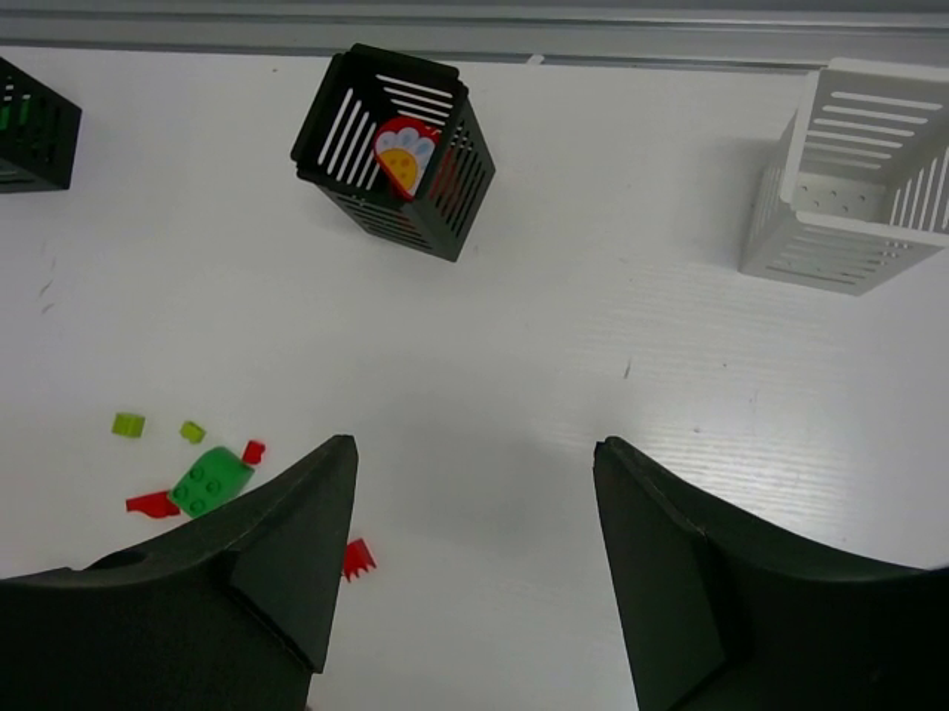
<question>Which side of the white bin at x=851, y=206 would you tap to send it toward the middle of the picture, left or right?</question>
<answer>right</answer>
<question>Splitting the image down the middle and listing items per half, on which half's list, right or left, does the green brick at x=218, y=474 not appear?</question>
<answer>right</answer>
